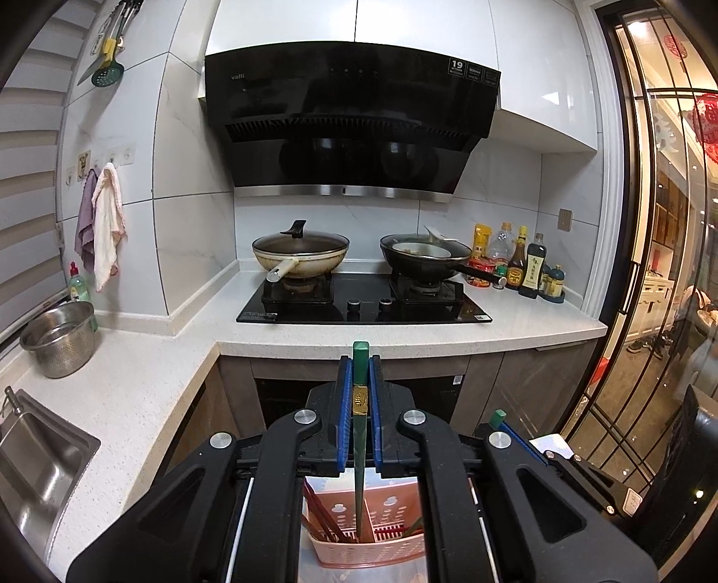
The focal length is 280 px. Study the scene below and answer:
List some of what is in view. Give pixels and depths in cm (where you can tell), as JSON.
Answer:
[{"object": "steel bowl", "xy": [60, 336]}, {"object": "glass door", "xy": [664, 224]}, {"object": "pink slotted utensil basket", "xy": [381, 549]}, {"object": "green chopstick", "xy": [359, 471]}, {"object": "sink", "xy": [36, 462]}, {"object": "hob", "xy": [363, 305], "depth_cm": 85.9}]

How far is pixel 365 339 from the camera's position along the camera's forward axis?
26.60 inches

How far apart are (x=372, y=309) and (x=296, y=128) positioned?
637mm

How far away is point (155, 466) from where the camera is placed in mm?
284

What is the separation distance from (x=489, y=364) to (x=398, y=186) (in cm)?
72.6

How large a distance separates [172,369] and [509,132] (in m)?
1.364

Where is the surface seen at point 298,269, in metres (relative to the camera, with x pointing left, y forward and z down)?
(0.177, 0.781, -0.062)

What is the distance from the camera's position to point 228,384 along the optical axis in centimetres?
67.7

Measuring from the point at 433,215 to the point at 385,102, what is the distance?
58.0 centimetres

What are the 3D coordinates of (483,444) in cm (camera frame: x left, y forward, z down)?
(-3.5, 6.5, 4.4)

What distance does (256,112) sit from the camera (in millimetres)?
652

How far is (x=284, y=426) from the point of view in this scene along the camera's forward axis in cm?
7.4

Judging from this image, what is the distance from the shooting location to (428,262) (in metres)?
0.813

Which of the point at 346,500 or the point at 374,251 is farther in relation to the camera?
the point at 374,251

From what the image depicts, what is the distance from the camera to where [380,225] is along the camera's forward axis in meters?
1.137

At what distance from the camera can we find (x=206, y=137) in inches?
27.51

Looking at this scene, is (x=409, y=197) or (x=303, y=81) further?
(x=409, y=197)

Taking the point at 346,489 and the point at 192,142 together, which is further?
the point at 192,142
